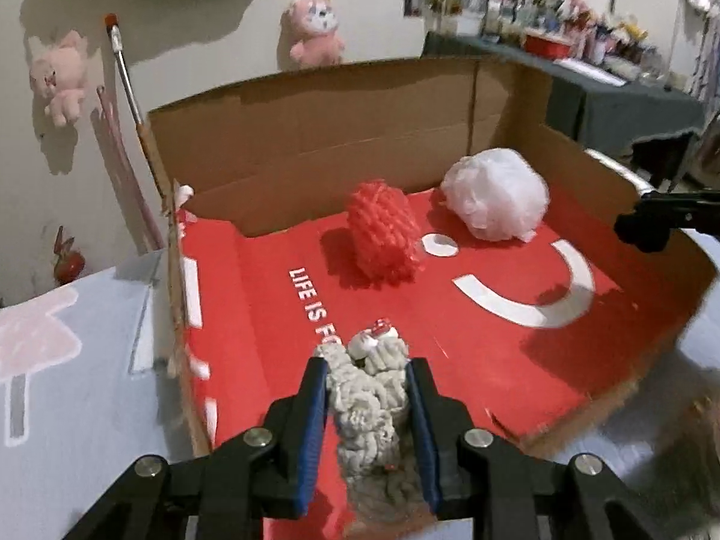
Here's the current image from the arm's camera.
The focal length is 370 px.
> What width must the gripper clear to close on the red soft ball at (384, 228)?
4.7 cm
> Estimate depth: the cardboard box at (273, 152).
27.4 cm
> How long is the red soft ball at (384, 228) physically?
7.7 cm
